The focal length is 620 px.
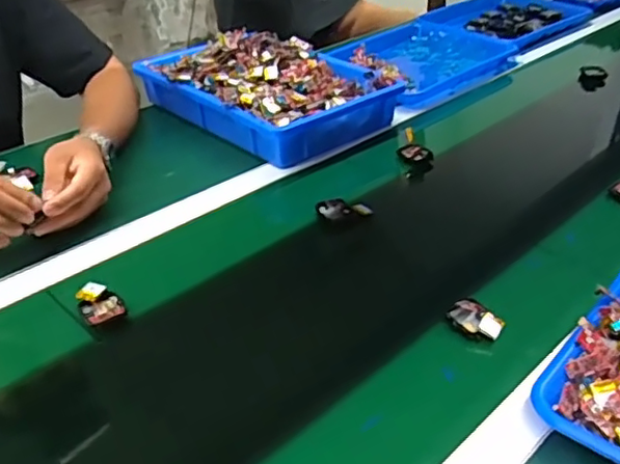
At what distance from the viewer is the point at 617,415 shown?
1.435ft

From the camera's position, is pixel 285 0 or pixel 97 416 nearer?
pixel 97 416

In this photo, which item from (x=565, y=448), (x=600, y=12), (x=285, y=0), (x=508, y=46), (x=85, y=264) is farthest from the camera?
(x=600, y=12)

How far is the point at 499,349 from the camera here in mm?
542

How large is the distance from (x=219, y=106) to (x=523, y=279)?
1.512 feet

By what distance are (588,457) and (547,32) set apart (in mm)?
1062

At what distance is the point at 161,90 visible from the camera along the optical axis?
3.107ft

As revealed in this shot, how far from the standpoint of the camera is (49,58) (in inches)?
35.01

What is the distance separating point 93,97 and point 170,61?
0.176 meters

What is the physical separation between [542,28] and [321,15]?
44.7cm

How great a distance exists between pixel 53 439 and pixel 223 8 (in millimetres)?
933

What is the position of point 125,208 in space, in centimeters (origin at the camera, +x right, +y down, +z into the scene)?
(-23.6, -3.0, 80.2)

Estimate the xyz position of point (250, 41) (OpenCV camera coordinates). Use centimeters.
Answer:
(-9.3, -30.0, 99.4)

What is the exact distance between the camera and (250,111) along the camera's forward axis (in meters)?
0.833

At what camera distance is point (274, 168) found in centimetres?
80.7

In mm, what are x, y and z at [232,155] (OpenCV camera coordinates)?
(-104, -103, 840)

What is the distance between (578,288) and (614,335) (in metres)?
0.121

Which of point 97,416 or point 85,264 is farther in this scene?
point 97,416

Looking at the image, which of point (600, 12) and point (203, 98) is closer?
point (203, 98)

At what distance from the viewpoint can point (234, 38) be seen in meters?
0.946

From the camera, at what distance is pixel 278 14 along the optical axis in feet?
4.236

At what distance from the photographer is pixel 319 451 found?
45.2 cm

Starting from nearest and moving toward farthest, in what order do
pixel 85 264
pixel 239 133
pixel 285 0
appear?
pixel 85 264
pixel 239 133
pixel 285 0
